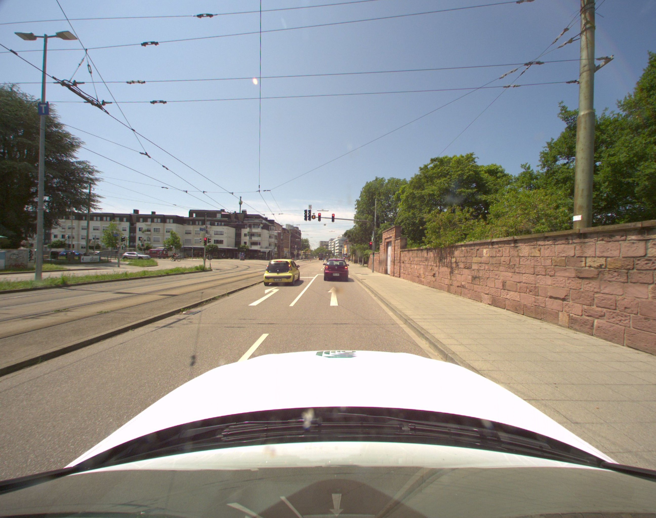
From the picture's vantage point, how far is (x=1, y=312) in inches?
236

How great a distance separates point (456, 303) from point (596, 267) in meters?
3.47

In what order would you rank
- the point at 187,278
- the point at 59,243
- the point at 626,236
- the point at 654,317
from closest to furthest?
the point at 654,317 → the point at 626,236 → the point at 187,278 → the point at 59,243

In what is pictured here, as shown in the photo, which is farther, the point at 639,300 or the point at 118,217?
the point at 118,217

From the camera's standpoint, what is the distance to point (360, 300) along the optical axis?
8.71 m

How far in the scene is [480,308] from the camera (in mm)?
6721

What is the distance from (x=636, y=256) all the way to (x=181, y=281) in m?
16.8

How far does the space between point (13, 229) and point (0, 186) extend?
4.50 metres

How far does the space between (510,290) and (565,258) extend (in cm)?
174

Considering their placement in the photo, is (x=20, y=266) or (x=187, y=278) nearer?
(x=187, y=278)

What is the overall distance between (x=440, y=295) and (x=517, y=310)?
3002mm

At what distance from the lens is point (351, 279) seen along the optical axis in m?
17.0

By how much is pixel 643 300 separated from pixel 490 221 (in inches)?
275

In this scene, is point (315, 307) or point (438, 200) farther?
point (438, 200)

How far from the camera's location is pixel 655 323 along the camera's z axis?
3541mm

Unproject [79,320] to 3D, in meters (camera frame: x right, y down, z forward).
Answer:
(-5.93, 1.45, 5.76)

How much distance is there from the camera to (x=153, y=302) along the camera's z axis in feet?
25.3

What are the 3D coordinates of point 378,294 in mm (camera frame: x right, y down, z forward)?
(1790, 1409, 9494)

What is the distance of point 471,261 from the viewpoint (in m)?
8.32

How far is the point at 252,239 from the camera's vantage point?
79.9 metres

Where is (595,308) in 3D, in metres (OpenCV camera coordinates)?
(4.67, 0.90, 4.36)

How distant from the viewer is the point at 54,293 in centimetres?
893

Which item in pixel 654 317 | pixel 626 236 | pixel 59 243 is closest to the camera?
pixel 654 317
